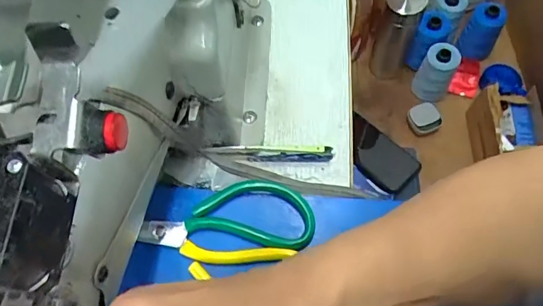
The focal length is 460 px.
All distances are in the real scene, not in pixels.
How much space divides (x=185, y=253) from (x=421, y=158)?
1.868 feet

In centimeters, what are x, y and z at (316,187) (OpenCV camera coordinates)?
(4.1, 3.1, 41.5)

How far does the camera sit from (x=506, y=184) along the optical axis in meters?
0.294

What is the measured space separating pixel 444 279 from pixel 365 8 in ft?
2.190

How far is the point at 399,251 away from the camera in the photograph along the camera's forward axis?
0.806 ft

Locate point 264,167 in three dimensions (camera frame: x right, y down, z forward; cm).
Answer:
(-0.6, 1.4, 43.4)

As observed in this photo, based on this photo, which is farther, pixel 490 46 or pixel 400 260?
pixel 490 46

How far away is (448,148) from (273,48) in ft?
1.626

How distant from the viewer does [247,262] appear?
1.205 ft

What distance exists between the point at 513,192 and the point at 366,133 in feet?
2.303

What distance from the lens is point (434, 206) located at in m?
0.278

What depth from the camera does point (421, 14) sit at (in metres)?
0.705

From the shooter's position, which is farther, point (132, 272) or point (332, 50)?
point (332, 50)

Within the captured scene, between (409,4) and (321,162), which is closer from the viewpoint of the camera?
(321,162)

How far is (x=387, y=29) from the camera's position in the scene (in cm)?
75.0

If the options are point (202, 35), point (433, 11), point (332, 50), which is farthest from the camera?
point (433, 11)

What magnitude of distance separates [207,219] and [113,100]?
142 mm

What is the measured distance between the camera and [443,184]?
293 millimetres

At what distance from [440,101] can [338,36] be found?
16.87 inches

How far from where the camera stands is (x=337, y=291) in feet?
0.744

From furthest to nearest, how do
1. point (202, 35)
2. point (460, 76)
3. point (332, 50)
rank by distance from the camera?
1. point (460, 76)
2. point (332, 50)
3. point (202, 35)

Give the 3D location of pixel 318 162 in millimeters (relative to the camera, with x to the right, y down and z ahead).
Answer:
(44, 8, 424)

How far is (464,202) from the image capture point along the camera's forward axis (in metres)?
0.283
